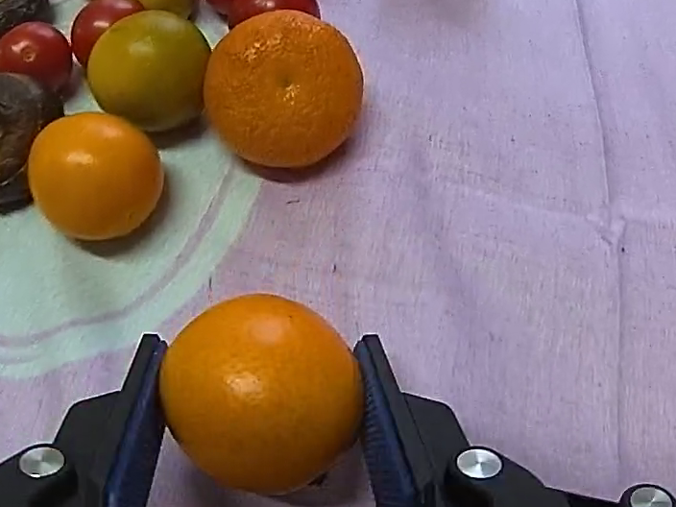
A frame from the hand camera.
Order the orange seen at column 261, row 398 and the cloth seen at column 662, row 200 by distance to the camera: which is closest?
The orange
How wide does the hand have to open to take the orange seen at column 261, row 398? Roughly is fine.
0.03 metres
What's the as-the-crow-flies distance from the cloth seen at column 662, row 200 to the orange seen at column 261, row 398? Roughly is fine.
0.13 metres
